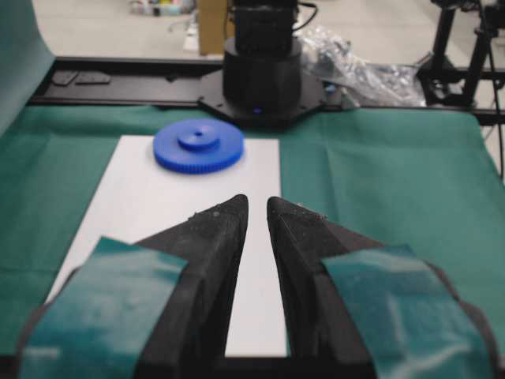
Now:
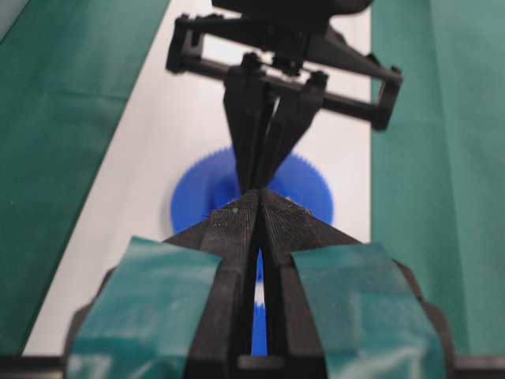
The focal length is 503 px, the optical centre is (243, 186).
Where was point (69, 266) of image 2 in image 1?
out of view
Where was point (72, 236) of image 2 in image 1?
out of view
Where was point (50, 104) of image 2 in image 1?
out of view
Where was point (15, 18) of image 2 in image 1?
out of view
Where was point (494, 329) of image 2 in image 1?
out of view
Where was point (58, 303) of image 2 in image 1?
out of view
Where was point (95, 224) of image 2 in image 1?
out of view
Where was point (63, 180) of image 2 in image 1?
out of view
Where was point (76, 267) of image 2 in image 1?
out of view
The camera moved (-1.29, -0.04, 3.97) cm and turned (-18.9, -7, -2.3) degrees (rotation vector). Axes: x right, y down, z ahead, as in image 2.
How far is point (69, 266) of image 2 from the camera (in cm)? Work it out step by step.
Match in image 1: out of view, so can't triangulate
Depth ≈ 32.2 cm
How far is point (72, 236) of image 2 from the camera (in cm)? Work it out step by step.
Match in image 1: out of view, so can't triangulate
Depth ≈ 33.4 cm
